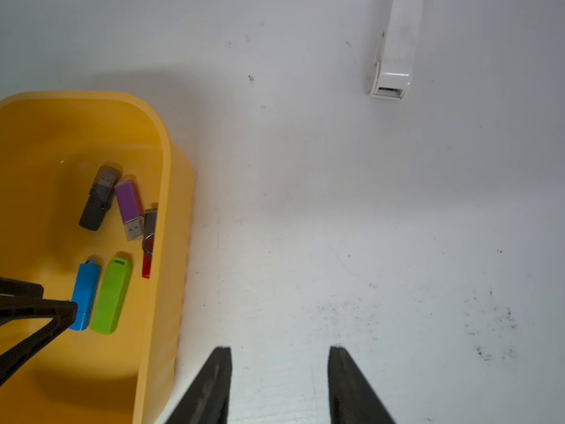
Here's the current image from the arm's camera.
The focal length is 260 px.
Where along the depth axis is the point at (521, 35), counting from the camera in m?
Answer: 0.229m
Tell me if the point at (147, 37) is nearer to the camera than 0.1m. Answer yes or no.
Answer: no
Measure how far the point at (489, 52) and the point at (465, 89) are from each other. I need it in m.
Answer: 0.037m
Estimate how far from the lens the point at (277, 259) is. I need it in m.
Answer: 0.219m
Estimate the true distance between the point at (147, 37) and the point at (521, 35). I need it in m.
Answer: 0.335m
